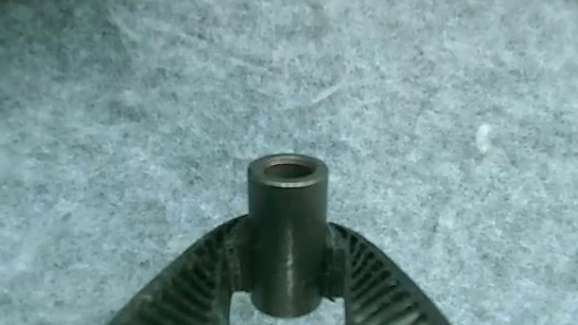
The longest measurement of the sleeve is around four centimetres.
